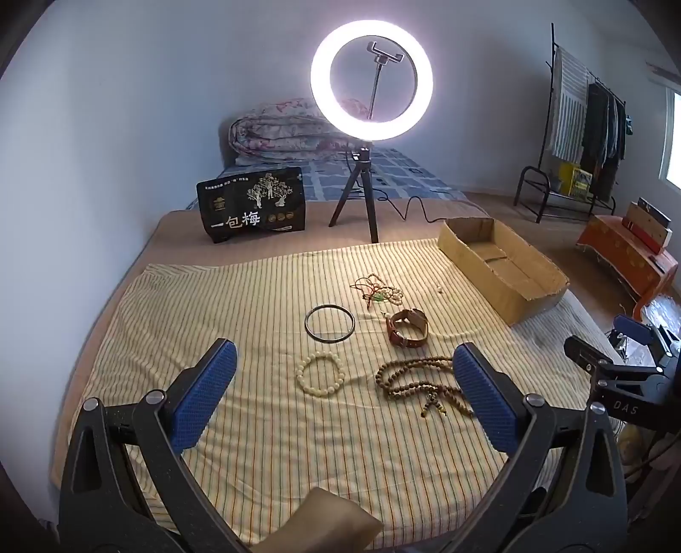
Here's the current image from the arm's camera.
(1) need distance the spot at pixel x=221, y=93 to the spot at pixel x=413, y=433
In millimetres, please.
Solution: 1426 mm
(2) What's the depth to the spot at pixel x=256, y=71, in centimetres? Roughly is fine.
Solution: 124 cm
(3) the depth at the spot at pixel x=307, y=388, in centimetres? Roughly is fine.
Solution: 28 cm
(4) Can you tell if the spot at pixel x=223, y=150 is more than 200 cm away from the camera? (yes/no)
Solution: No
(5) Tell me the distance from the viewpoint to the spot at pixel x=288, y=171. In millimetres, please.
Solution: 534 mm
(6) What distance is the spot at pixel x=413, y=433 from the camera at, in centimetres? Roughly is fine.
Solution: 24 cm
